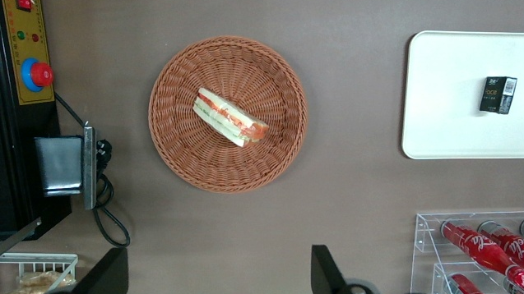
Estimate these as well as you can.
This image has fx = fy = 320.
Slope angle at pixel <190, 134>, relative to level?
8 degrees.
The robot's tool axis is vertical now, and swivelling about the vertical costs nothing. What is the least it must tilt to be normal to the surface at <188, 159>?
50 degrees.
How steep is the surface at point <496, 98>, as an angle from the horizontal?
86 degrees.
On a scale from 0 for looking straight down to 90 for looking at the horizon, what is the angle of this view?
13 degrees.
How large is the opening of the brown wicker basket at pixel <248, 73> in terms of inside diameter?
0.27 metres.
